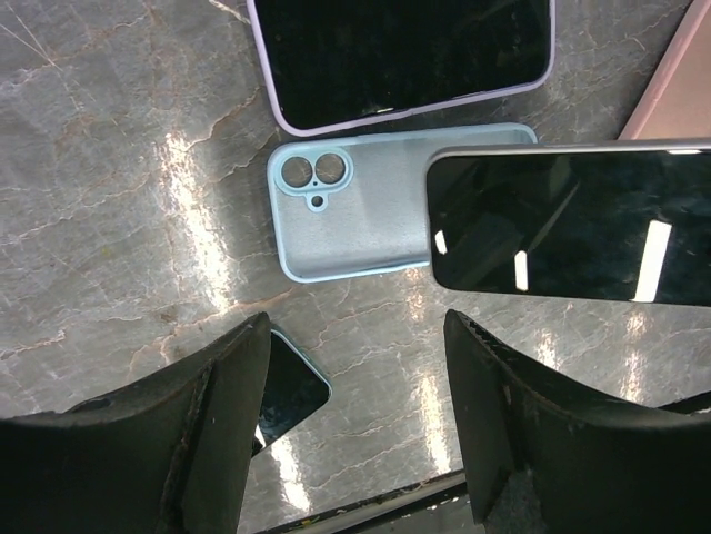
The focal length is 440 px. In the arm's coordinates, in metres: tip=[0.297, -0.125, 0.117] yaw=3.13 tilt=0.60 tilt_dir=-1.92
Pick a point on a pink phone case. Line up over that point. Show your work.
Pink phone case: at (672, 110)
Going straight down, the gripper lands at: (318, 244)
Offset right in the image ~ 0.224 m
Offset up in the image ~ 0.073 m
Image right, in the arm's axes = (cos(yaw), sin(yaw)) = (cos(3.13), sin(3.13)) = (-1.000, 0.012)
Image up, in the arm's axes = (-sin(yaw), cos(yaw)) = (-0.012, -1.000)
Move = offset right * image right + offset up * image up = 0.224 * (-1.000, 0.012) + 0.073 * (-0.012, -1.000) = (-0.225, -0.070) m
Goal = tip + move = (0.297, -0.125) + (-0.225, -0.070) = (0.072, -0.195) m
Length of the move = sqrt((-0.225)**2 + (-0.070)**2) = 0.236 m
Lined up already (within 0.02 m)? 0.236 >= 0.02, so no
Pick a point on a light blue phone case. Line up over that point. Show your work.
Light blue phone case: at (359, 225)
Going straight down, the gripper lands at: (318, 244)
Offset right in the image ~ 0.025 m
Offset up in the image ~ 0.009 m
Image right, in the arm's axes = (cos(yaw), sin(yaw)) = (cos(3.13), sin(3.13)) = (-1.000, 0.012)
Image up, in the arm's axes = (-sin(yaw), cos(yaw)) = (-0.012, -1.000)
Move = offset right * image right + offset up * image up = 0.025 * (-1.000, 0.012) + 0.009 * (-0.012, -1.000) = (-0.025, -0.009) m
Goal = tip + move = (0.297, -0.125) + (-0.025, -0.009) = (0.272, -0.134) m
Length of the move = sqrt((-0.025)**2 + (-0.009)**2) = 0.027 m
Lined up already (within 0.02 m)? 0.027 >= 0.02, so no
